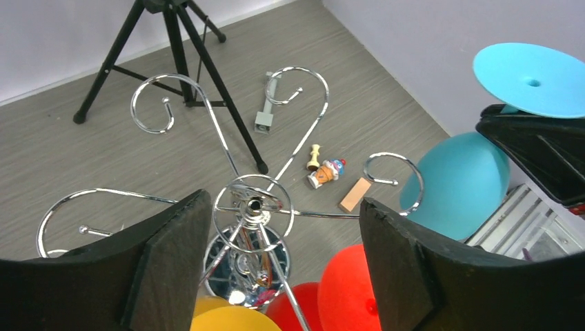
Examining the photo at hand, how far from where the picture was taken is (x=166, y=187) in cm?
52.9

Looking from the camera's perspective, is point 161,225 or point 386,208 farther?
point 386,208

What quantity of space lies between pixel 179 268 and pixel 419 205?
22.7 cm

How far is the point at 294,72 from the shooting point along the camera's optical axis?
0.690m

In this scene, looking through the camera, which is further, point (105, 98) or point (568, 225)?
point (568, 225)

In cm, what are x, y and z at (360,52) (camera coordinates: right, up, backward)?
(17.2, 28.7, -75.2)

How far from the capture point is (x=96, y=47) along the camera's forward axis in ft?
1.924

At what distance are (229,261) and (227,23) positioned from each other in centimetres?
55.6

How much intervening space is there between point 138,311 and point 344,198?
502mm

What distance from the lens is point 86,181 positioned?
510 millimetres

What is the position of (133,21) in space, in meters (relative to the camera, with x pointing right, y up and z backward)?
(-0.212, 0.194, -0.394)

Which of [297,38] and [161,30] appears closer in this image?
[161,30]

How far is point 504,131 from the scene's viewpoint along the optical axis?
0.212 meters

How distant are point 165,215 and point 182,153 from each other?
482 millimetres

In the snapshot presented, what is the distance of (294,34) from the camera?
0.740 m

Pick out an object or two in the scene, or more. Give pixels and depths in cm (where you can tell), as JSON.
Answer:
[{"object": "wooden block", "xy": [354, 194], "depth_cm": 56.8}, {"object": "chrome wine glass rack", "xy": [252, 205]}, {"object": "ring", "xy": [292, 213]}]

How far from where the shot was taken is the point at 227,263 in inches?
18.78

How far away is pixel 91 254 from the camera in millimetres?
73
